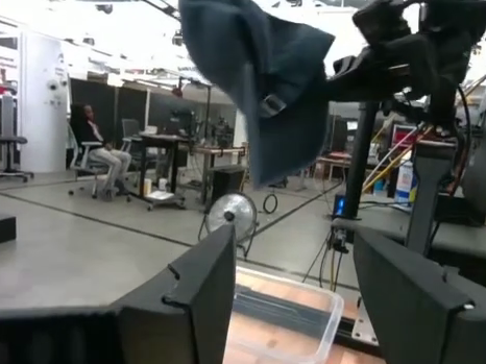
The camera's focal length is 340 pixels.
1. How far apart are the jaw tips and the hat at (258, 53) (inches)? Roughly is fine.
~11 in
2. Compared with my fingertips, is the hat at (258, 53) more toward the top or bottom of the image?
top
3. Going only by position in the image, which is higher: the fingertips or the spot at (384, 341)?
the fingertips
